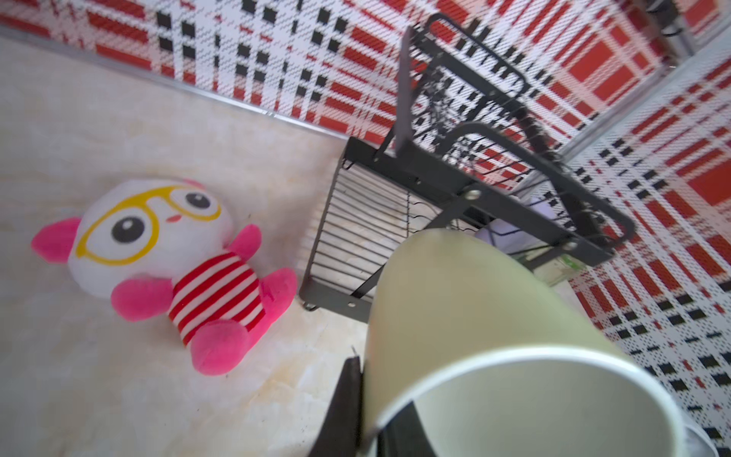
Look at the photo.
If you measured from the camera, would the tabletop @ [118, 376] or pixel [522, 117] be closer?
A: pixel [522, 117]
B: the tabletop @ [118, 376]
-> B: the tabletop @ [118, 376]
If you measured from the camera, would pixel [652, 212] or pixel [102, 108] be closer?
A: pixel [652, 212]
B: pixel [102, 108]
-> B: pixel [102, 108]
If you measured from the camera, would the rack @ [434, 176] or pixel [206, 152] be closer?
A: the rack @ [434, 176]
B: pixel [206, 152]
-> A: the rack @ [434, 176]
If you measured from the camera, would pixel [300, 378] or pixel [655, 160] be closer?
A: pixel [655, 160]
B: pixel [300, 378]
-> B: pixel [300, 378]
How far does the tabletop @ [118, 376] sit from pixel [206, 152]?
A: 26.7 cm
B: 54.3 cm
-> A: 26.7 cm
